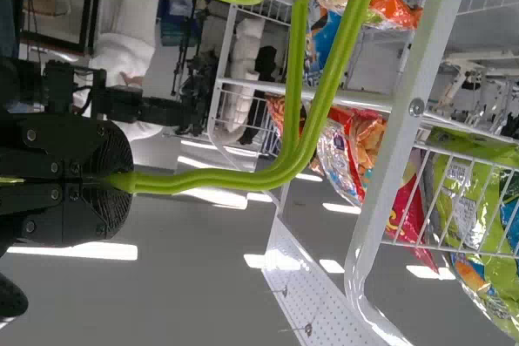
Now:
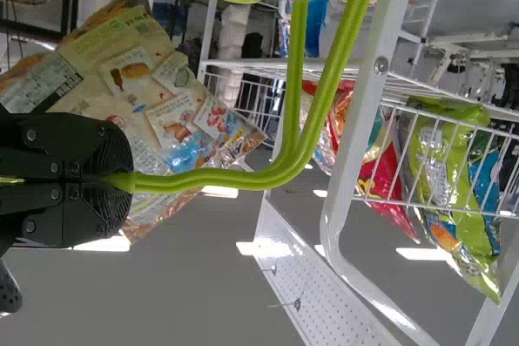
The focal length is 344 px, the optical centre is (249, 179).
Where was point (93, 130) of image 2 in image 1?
on the gripper
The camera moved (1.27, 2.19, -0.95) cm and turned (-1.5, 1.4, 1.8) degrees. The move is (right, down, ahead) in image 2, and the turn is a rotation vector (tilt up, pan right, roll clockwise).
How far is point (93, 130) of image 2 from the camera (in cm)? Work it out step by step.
Match in image 1: it moves with the camera, so can't triangulate
Depth by eye ~ 14.1 cm
